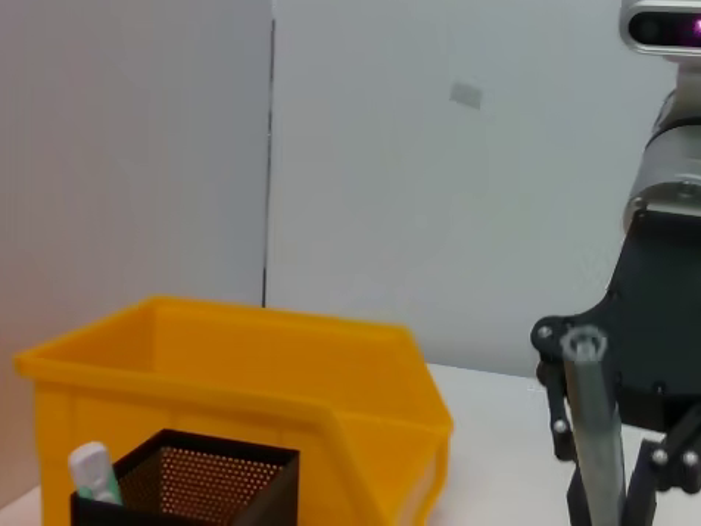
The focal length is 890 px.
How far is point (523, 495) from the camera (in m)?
0.62
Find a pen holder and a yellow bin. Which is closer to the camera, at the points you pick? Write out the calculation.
Pen holder: at (183, 478), depth ≈ 43.4 cm
Yellow bin: at (254, 352), depth ≈ 60.2 cm
Comparison: 43.4 < 60.2
Closer to the camera: pen holder
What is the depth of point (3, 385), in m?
0.56
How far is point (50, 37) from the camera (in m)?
0.58
